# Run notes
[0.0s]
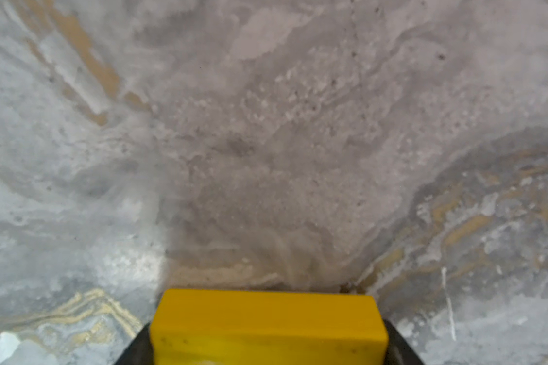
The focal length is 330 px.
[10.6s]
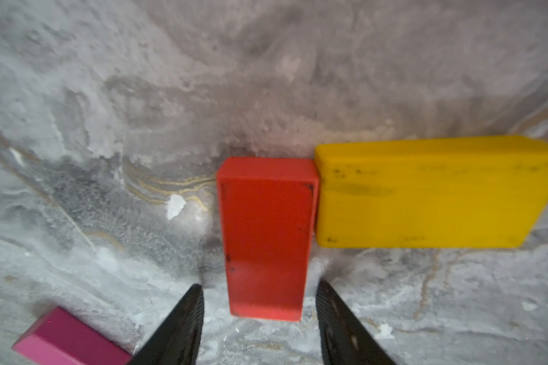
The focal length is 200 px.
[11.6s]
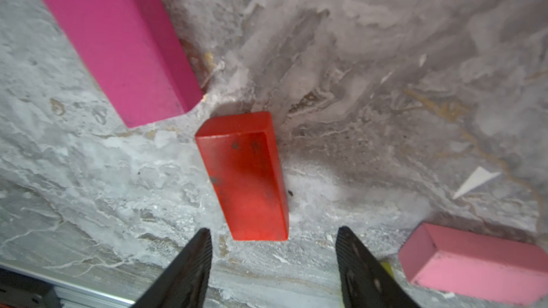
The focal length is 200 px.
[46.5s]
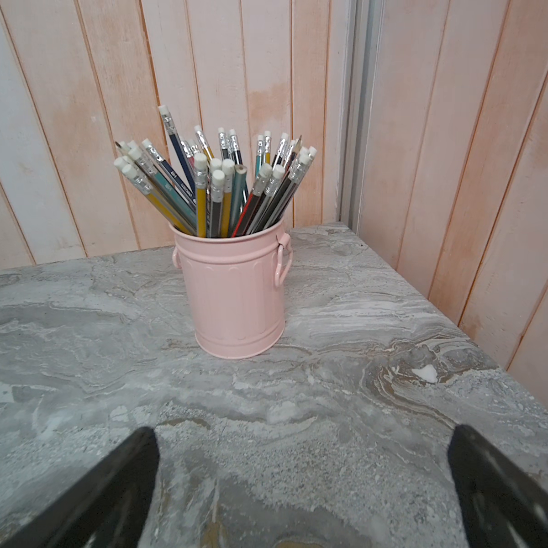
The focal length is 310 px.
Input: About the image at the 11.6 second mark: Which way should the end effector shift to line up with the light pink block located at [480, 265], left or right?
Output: Right
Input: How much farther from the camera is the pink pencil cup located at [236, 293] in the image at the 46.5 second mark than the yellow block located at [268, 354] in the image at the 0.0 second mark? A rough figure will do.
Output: 0.16 meters
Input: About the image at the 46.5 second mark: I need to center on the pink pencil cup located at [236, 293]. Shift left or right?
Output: Left
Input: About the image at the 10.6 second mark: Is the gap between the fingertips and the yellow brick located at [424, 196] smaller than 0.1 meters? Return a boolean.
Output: True
